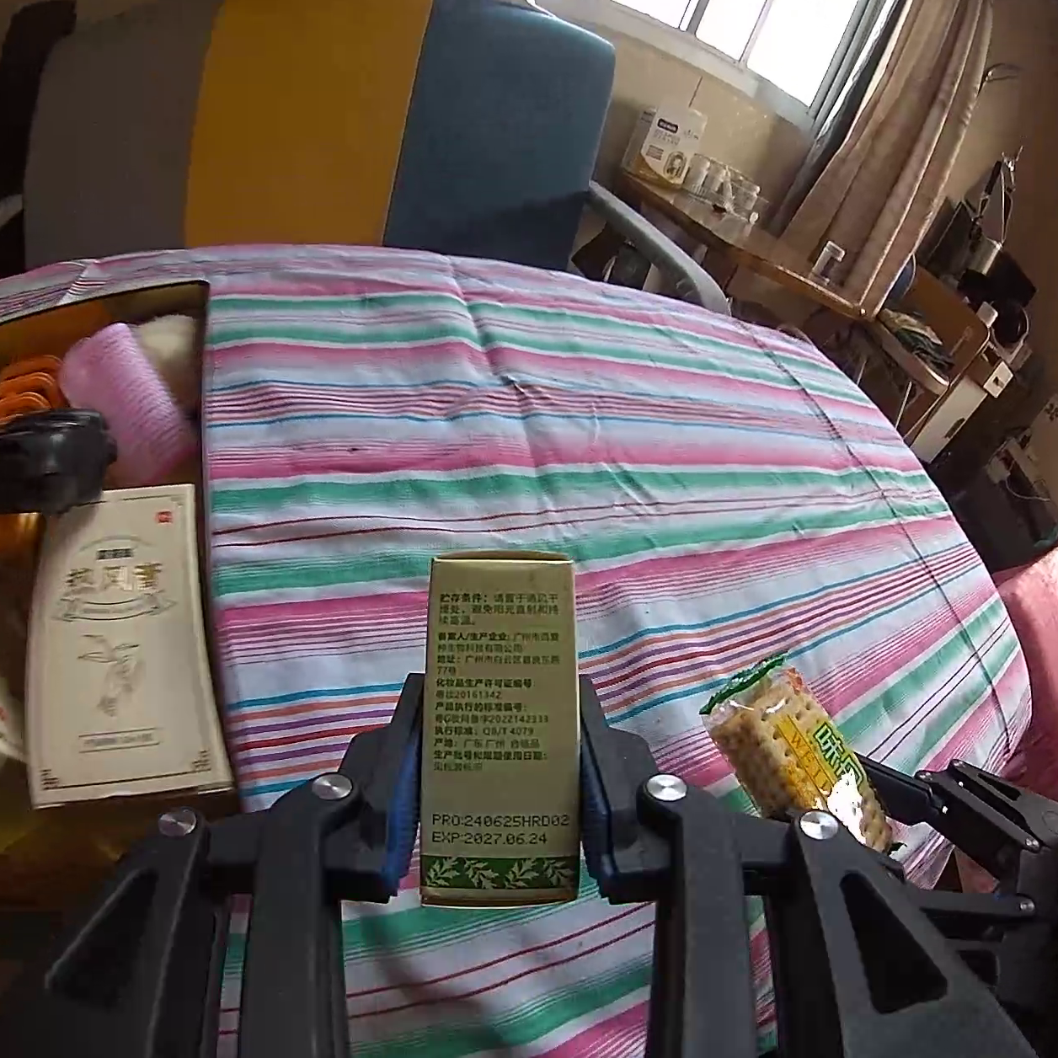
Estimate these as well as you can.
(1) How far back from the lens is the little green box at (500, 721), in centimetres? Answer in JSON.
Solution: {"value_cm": 9.3}
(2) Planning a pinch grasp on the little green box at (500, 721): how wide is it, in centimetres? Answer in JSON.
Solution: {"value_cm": 3.0}
